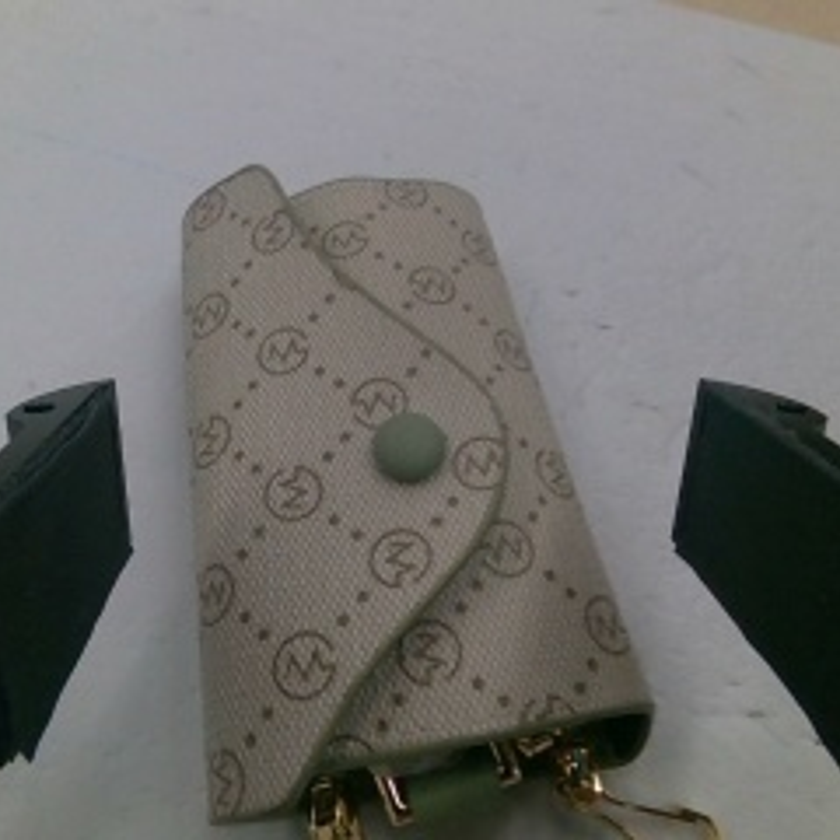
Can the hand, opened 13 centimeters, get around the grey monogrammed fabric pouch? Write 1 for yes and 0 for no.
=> 1
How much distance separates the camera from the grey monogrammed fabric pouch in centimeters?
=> 10.3 centimeters
